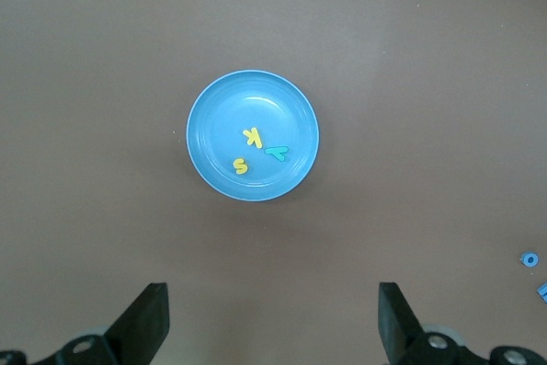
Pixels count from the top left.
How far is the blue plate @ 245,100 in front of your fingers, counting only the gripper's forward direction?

0.392 meters from the fingertips.

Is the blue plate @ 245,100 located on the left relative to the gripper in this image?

Yep

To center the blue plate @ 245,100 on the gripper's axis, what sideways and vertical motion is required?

Shift 0.069 meters to the left and 0.112 meters up.

